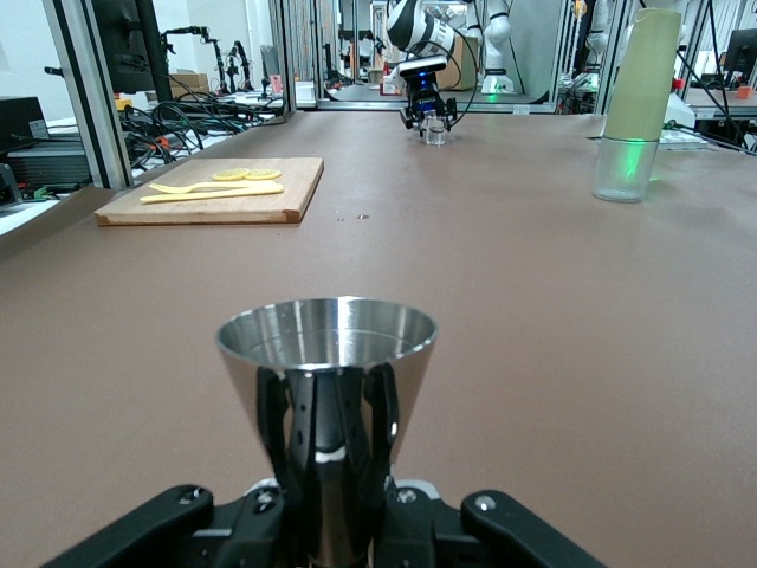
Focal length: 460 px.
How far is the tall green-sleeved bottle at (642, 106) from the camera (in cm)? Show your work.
Actual size ≈ 6.9 cm
Opposite edges: (610, 98), (665, 112)
Apparent size = √((665 − 610)² + (112 − 98)²) = 57 px
Distance = focal length × actual size / apparent size = 460 × 6.9 / 57 = 55.7 cm
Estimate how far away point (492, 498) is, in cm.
9.9
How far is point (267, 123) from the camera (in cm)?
140.2
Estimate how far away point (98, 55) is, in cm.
58.7
